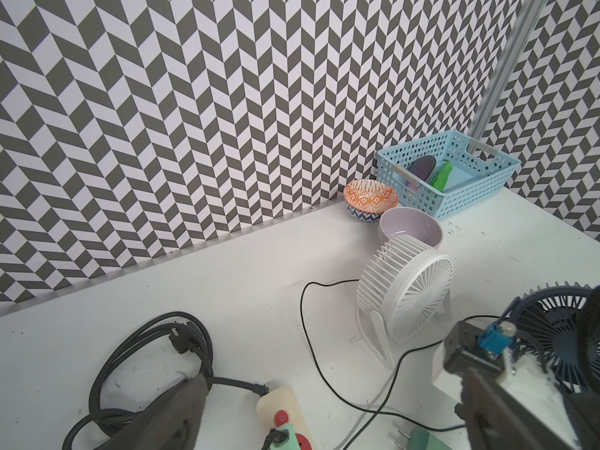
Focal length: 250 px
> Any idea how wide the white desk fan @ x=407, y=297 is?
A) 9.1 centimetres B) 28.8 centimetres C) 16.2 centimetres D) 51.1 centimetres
C) 16.2 centimetres
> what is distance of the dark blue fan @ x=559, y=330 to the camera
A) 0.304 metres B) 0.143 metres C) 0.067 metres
A) 0.304 metres
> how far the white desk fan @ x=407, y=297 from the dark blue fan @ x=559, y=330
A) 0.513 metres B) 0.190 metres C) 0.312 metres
B) 0.190 metres
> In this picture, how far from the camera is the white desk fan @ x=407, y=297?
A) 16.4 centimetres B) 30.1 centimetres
B) 30.1 centimetres
